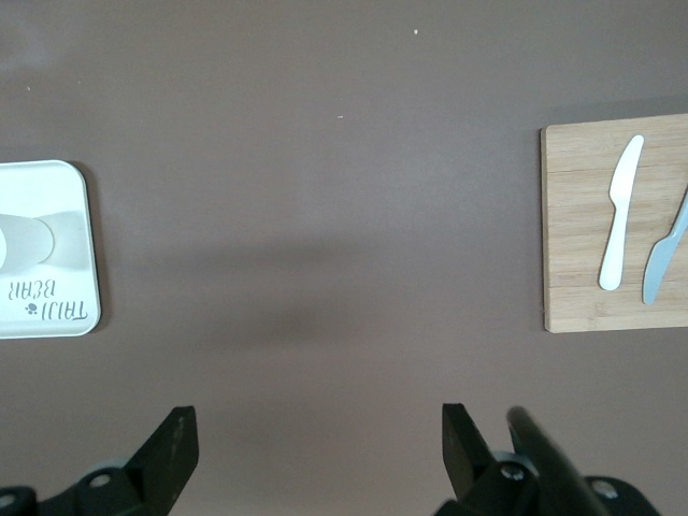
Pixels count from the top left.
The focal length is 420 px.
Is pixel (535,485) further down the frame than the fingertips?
yes

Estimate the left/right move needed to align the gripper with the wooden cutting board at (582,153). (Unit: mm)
275 mm to the right

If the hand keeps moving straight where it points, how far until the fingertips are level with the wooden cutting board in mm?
311 mm

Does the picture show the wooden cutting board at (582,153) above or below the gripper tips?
above

